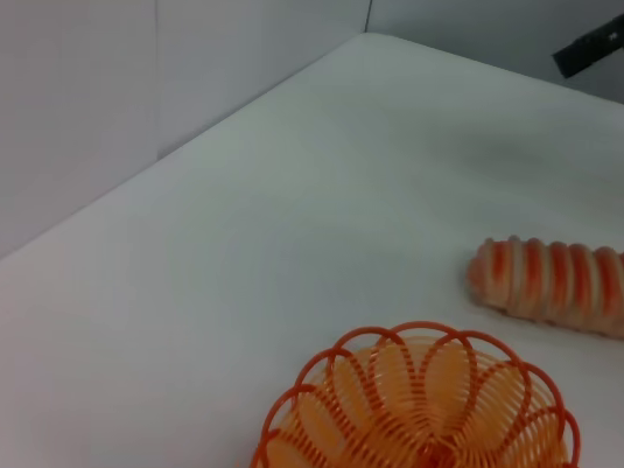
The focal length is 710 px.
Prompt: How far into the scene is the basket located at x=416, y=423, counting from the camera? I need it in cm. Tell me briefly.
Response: Estimated at 40 cm.

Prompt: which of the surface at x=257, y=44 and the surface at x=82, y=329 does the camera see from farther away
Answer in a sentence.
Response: The surface at x=257, y=44 is further.

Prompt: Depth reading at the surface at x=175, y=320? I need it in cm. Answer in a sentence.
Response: It's roughly 45 cm from the lens.

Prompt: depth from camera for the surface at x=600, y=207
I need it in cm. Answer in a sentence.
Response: The depth is 62 cm.

